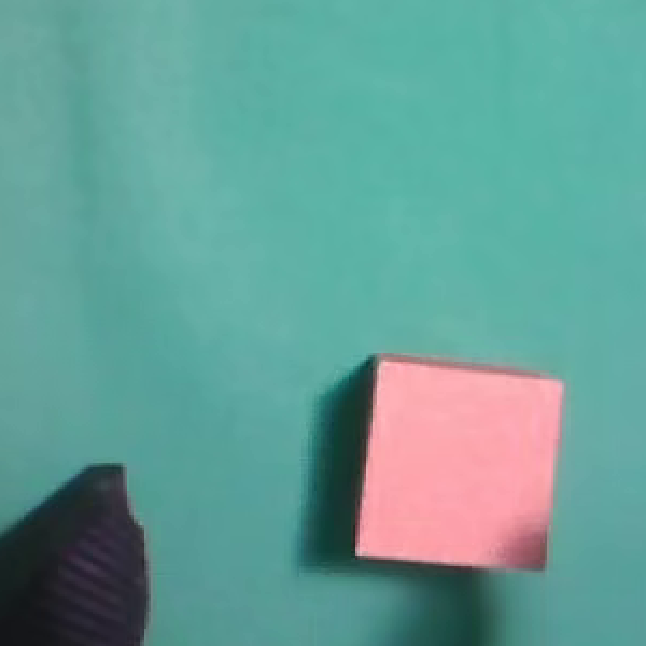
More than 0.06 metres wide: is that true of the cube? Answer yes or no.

No

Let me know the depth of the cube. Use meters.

Maybe 0.158 metres.

